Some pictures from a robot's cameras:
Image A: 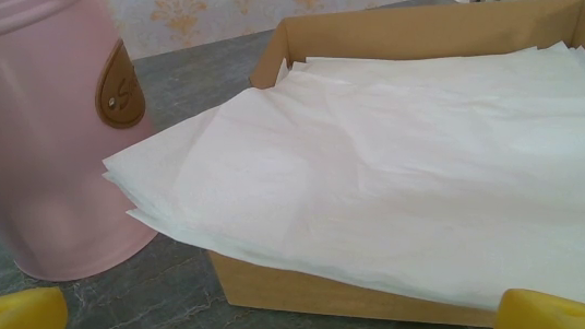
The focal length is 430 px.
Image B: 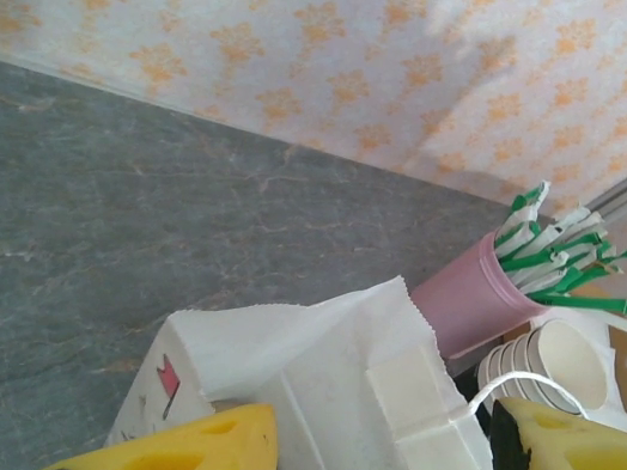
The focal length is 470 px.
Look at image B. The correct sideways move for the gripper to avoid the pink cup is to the left.
